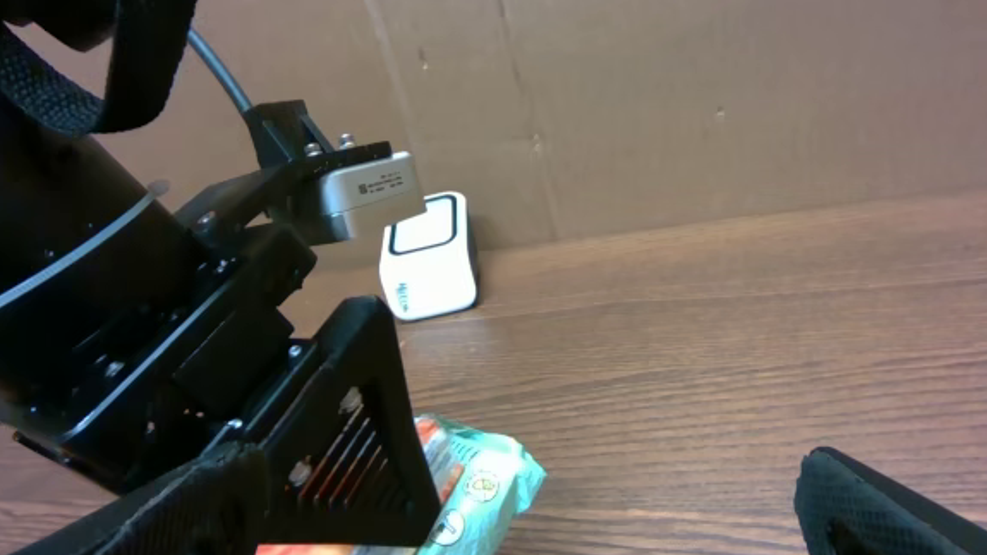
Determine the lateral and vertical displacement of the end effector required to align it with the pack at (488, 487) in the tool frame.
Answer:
left by 1.6 cm and down by 8.0 cm
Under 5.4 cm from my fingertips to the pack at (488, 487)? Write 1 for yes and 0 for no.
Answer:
0
